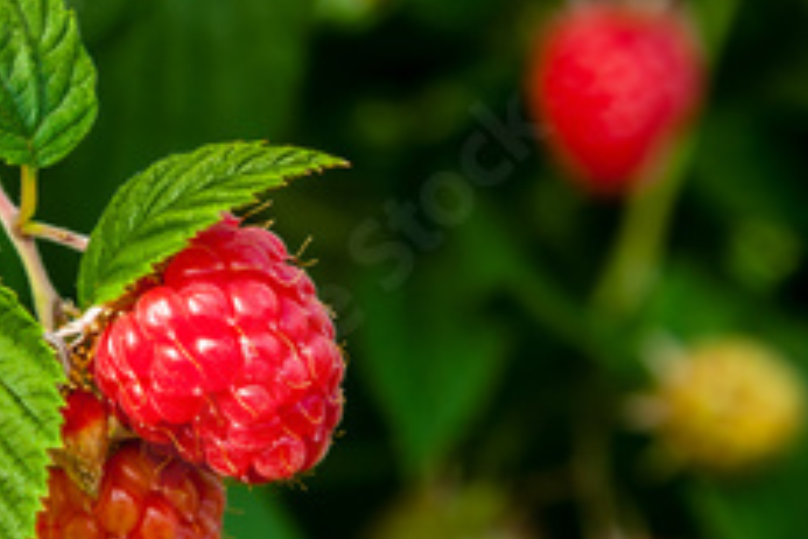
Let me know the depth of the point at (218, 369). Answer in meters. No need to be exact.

Estimated at 0.22 meters.

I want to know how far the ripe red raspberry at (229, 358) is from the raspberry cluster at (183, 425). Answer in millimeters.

I get 9 millimeters.

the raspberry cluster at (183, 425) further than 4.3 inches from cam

Yes

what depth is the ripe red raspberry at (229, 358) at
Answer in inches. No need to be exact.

I'd estimate 9 inches.

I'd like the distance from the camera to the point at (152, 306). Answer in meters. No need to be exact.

Depth: 0.22 meters.

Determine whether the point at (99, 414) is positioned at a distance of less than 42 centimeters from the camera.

Yes

